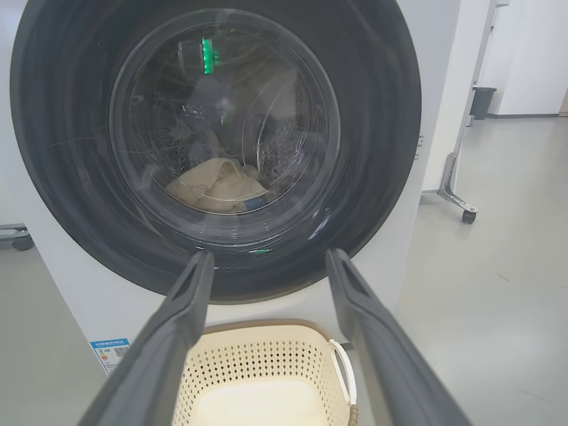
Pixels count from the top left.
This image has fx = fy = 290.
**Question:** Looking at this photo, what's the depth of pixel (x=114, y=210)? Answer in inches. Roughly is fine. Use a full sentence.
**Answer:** Pixel (x=114, y=210) has a depth from the camera of 15 in.

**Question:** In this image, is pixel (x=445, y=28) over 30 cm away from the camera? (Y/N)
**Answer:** Y

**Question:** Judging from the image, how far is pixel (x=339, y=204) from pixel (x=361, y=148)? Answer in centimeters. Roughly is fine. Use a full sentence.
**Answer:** The distance from pixel (x=339, y=204) to pixel (x=361, y=148) is 8 cm.

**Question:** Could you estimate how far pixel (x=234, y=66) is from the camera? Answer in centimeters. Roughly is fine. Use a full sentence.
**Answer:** From the viewpoint of this photo, pixel (x=234, y=66) is 40 cm away.

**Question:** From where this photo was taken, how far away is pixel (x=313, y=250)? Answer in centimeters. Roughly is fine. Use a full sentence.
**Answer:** Along the camera's viewing axis, pixel (x=313, y=250) is 45 cm out.

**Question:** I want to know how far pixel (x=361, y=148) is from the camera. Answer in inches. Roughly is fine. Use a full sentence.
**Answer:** In camera coordinates, pixel (x=361, y=148) has a depth of 16 in.

